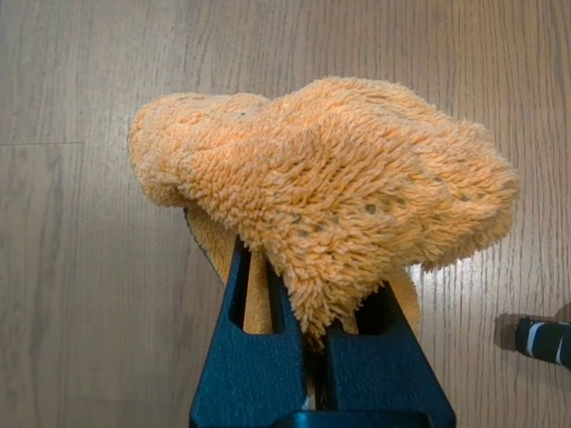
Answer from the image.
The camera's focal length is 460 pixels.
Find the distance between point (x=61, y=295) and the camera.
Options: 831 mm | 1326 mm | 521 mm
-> 521 mm
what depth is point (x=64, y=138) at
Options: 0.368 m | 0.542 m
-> 0.542 m
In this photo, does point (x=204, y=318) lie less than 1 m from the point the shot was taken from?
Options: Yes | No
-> Yes
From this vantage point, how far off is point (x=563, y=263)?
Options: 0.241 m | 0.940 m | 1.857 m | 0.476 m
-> 0.476 m
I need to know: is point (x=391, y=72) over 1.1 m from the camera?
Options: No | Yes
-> No
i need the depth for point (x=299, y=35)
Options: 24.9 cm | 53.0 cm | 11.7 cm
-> 53.0 cm
